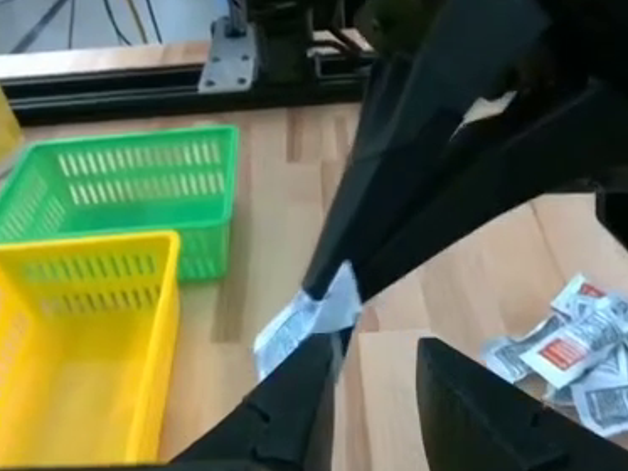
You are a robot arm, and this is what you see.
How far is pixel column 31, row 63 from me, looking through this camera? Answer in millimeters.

630 mm

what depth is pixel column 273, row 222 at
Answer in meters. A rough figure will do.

0.40 m

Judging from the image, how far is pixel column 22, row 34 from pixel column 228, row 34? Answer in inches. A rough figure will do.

117 in

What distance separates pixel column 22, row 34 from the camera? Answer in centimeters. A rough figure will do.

303 cm

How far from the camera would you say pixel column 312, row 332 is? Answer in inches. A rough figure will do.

5 in

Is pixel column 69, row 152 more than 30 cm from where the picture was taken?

yes

